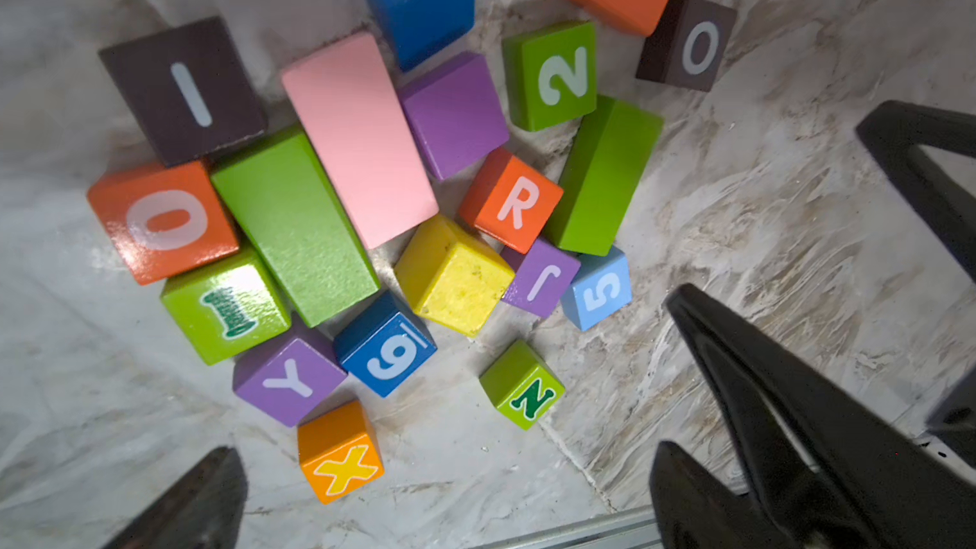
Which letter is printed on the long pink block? The long pink block has no letter visible on it; the face in view is plain.
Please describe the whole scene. A collection of colourful toy blocks, many marked with letters or numbers, lies on a marbled surface with grey and brown veins. Most of them are bunched together, while a few sit slightly apart. Dark parts that look like a gripper reach in from the right side and the bottom of the view.
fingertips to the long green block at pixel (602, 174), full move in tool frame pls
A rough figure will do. Right: 2 inches, up: 1 inch, forward: 4 inches
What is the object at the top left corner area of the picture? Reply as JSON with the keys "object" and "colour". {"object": "toy block", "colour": "dark brown"}
